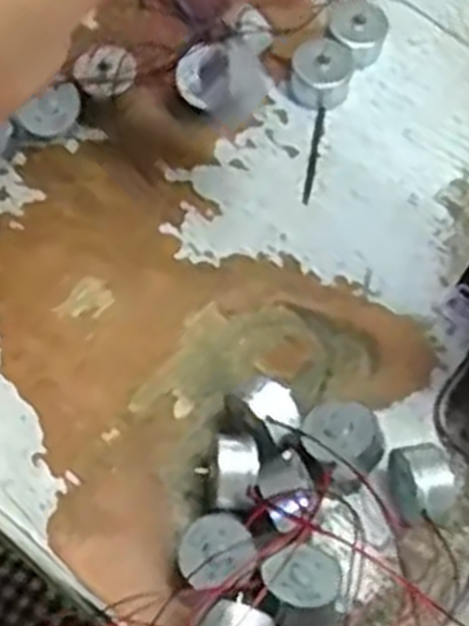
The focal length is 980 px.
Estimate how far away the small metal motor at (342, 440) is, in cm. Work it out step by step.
Edges: (319, 404), (370, 472)
Actual span ≈ 2.7 cm
Span in the image = sqrt((370 - 319)^2 + (472 - 404)^2) = 85 px
Depth = focal length * actual span / span in the image = 980 * 2.7 / 85 = 31.1 cm
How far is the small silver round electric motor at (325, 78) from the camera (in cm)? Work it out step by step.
Edges: (327, 37), (327, 110)
Actual span ≈ 2.8 cm
Span in the image = 110 - 37 = 73 px
Depth = focal length * actual span / span in the image = 980 * 2.8 / 73 = 37.6 cm
